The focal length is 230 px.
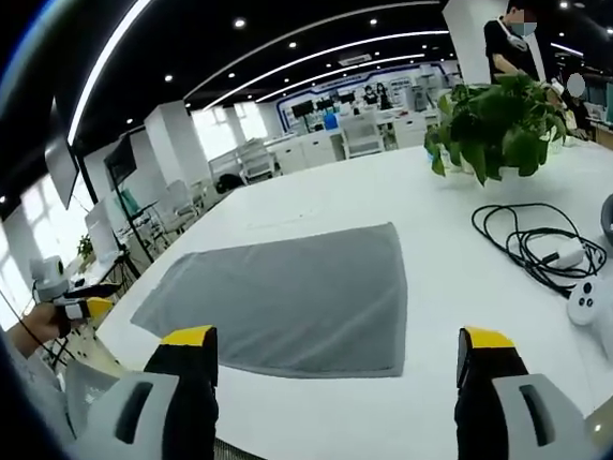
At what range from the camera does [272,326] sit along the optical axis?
34.6cm

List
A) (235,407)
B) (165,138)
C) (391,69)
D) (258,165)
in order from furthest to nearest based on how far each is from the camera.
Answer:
(391,69) > (165,138) > (258,165) > (235,407)

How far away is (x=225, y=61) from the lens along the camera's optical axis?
343.3 cm

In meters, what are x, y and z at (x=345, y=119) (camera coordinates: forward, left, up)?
(2.643, -0.471, 1.413)

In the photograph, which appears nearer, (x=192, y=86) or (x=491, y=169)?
(x=491, y=169)

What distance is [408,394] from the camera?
0.598 ft

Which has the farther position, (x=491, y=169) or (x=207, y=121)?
(x=207, y=121)

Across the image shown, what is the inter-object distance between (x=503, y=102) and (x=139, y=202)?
5.491 meters

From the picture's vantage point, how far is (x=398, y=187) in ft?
2.094

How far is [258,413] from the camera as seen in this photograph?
21.5 cm

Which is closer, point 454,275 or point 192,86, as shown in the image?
point 454,275

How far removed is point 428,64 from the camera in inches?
185.04

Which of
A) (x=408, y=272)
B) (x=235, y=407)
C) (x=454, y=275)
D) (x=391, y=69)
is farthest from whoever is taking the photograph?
(x=391, y=69)

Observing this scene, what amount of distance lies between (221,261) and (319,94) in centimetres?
663.4

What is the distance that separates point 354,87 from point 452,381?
6.980 m

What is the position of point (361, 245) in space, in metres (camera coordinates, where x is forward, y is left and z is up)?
(0.456, -0.112, -0.031)

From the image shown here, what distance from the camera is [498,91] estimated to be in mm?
270

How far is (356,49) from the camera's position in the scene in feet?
15.209

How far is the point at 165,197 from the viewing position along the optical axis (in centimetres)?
342.7

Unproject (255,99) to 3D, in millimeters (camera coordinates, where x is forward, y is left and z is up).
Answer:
(6095, 1664, 4001)

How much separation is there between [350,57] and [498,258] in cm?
697.2

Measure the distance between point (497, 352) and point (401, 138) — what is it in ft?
9.194

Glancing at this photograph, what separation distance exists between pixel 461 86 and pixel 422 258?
0.417 meters
